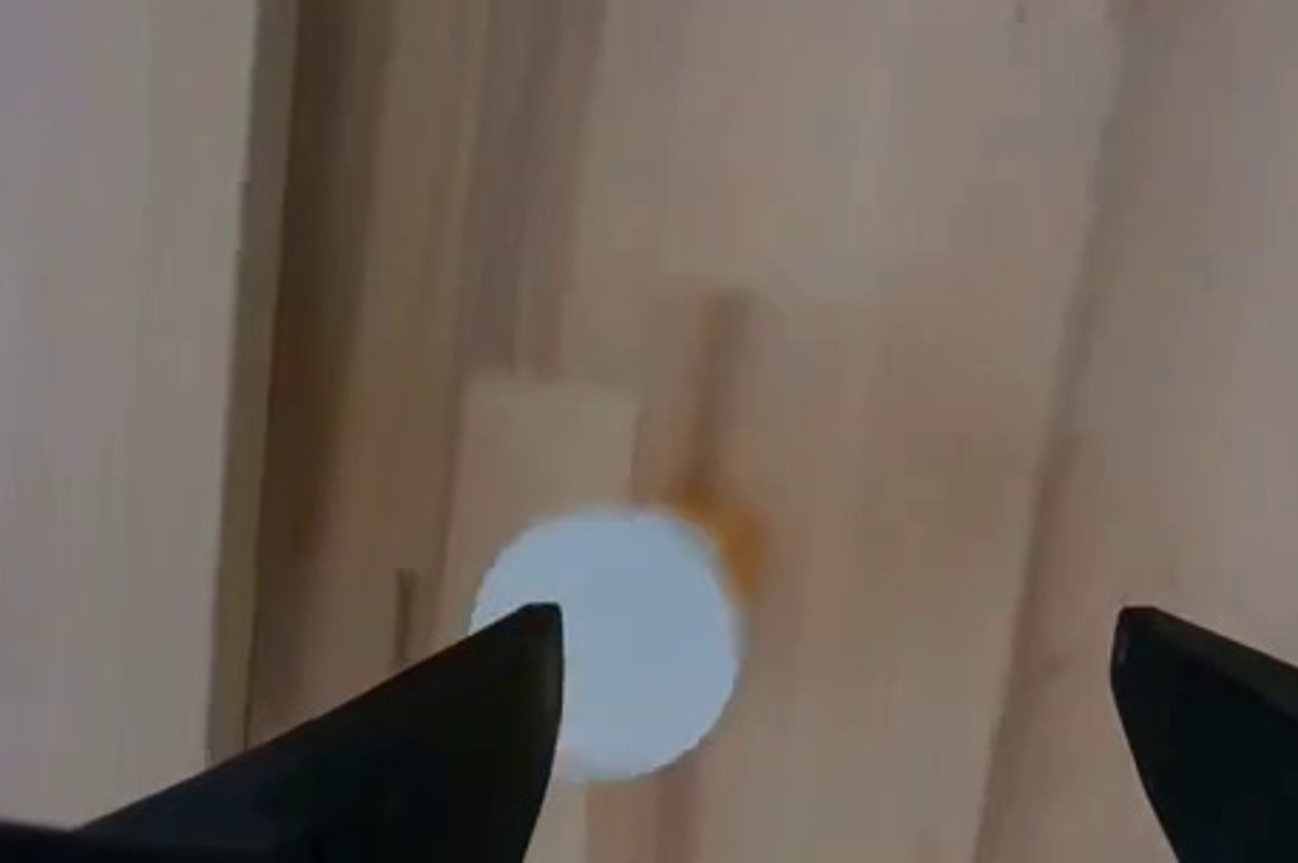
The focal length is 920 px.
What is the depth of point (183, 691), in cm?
18.2
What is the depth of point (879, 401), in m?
0.210
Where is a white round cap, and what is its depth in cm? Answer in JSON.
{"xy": [626, 563], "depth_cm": 15.0}
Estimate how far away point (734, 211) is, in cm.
20.7
